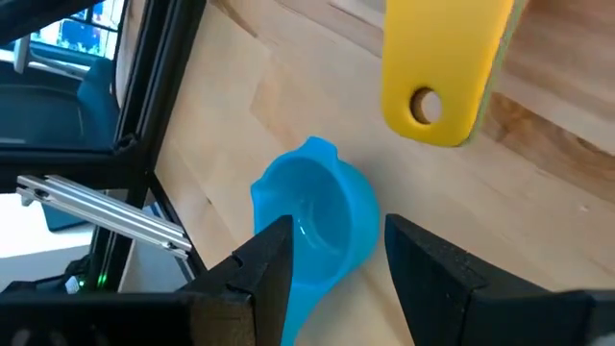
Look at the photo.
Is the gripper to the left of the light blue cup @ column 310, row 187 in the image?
No.
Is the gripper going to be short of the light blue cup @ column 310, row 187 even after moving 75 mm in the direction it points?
No.
